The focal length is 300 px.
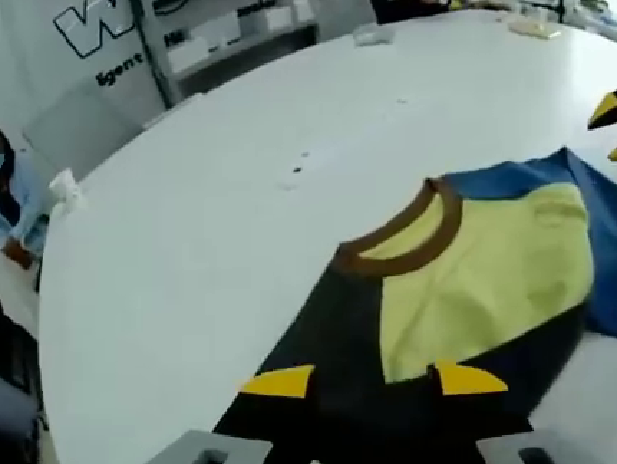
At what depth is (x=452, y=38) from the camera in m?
0.747

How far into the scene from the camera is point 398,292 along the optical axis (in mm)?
227

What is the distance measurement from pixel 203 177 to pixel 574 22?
3.525 m

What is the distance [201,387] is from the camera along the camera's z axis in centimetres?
22.1

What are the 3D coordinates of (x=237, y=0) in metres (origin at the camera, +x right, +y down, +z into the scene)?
(-0.716, -1.913, 1.994)

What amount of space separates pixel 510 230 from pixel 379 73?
49.3cm

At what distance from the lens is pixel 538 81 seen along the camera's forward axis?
0.448 metres

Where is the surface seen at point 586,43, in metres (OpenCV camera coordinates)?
(1.099, -0.814, 0.678)

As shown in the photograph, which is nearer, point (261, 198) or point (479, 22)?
point (261, 198)

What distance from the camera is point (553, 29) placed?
83.9 cm

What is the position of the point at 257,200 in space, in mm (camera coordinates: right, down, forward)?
(-62, -38, 365)

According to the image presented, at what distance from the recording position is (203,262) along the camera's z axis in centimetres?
31.8

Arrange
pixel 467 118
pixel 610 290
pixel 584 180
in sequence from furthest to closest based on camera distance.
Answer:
pixel 467 118
pixel 584 180
pixel 610 290

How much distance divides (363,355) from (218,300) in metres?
0.149

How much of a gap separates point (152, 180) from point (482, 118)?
1.831 ft

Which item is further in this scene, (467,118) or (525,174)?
(467,118)

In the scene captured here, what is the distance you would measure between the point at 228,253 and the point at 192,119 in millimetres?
490

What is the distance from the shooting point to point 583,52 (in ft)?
1.945

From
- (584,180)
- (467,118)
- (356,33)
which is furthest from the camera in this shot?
(356,33)

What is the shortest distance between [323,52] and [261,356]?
0.875 meters

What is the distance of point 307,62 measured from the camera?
0.763 m

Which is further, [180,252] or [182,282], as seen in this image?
[180,252]

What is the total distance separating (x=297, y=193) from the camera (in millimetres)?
354
